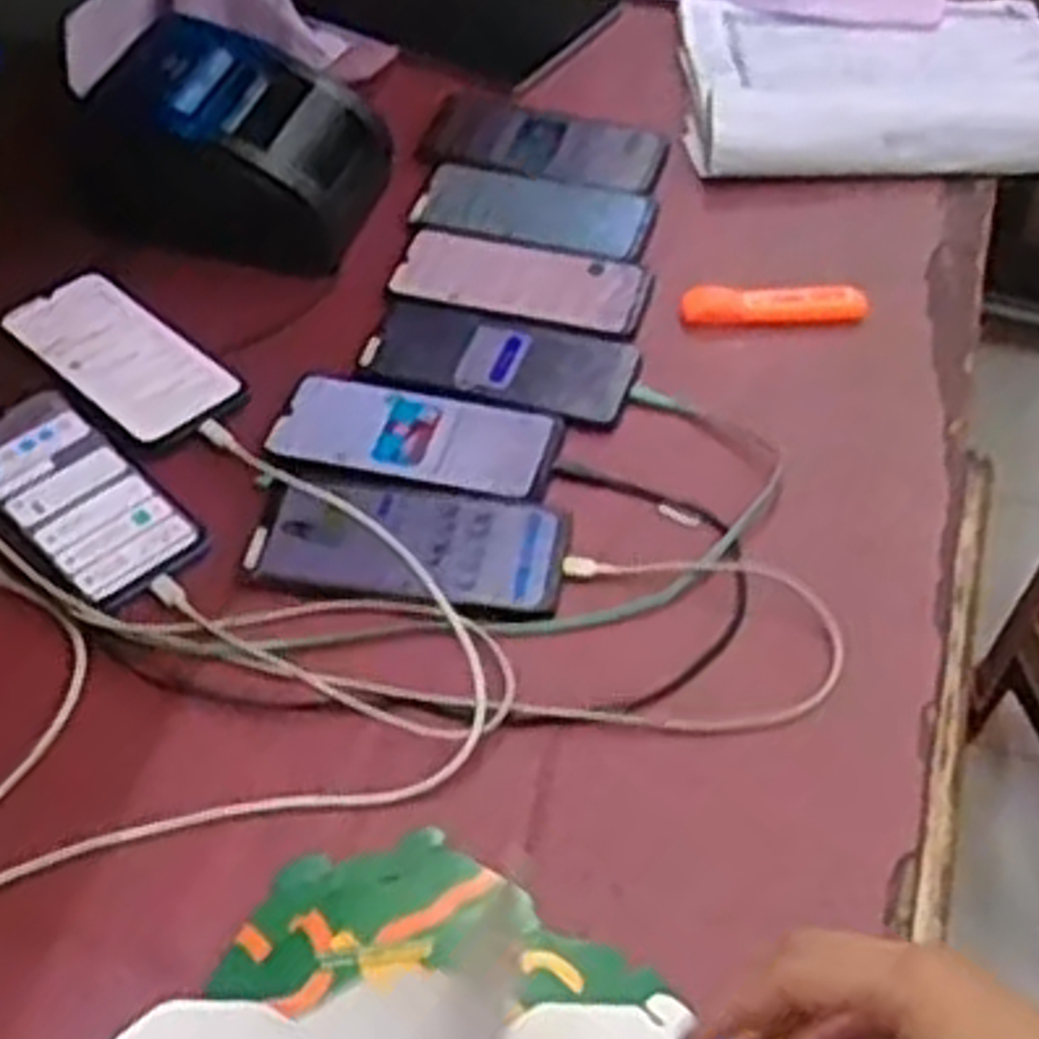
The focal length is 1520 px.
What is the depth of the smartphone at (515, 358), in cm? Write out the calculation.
Opposite edges: (374, 332), (634, 390)
Real size across the line of sight ≈ 16.4 cm
Size in the image = √((634 − 374)² + (390 − 332)²) = 266 px
Depth = focal length × real size ÷ size in the image = 1520 × 16.4 ÷ 266 = 93.7 cm
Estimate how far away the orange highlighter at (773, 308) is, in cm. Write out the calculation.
Opposite edges: (677, 308), (869, 308)
Real size across the line of sight ≈ 12.4 cm
Size in the image = 869 − 677 = 192 px
Depth = focal length × real size ÷ size in the image = 1520 × 12.4 ÷ 192 = 98.2 cm
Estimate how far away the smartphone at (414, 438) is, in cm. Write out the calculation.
Opposite edges: (279, 417), (553, 461)
Real size across the line of sight ≈ 16.3 cm
Size in the image = √((553 − 279)² + (461 − 417)²) = 278 px
Depth = focal length × real size ÷ size in the image = 1520 × 16.3 ÷ 278 = 89.1 cm
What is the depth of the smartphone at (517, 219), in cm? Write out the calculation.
Opposite edges: (419, 197), (650, 234)
Real size across the line of sight ≈ 16.2 cm
Size in the image = √((650 − 419)² + (234 − 197)²) = 234 px
Depth = focal length × real size ÷ size in the image = 1520 × 16.2 ÷ 234 = 105.2 cm
